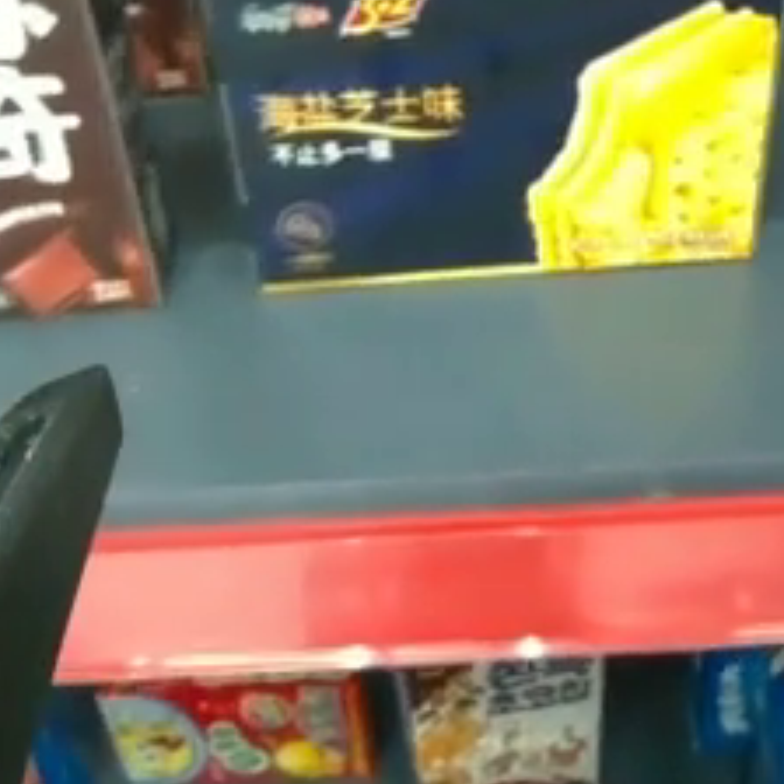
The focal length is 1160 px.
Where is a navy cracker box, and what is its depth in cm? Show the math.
Position in the image: (498, 61)
Endpoints: (221, 105), (776, 74)
Apparent size = √((776 − 221)² + (105 − 74)²) = 556 px
Physical size ≈ 15.7 cm
Distance = focal length × physical size ÷ apparent size = 1160 × 15.7 ÷ 556 = 32.8 cm
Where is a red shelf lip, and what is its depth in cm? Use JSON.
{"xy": [288, 596], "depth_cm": 29.5}
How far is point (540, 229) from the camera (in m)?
0.355
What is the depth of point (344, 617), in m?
0.296
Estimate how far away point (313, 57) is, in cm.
31.3
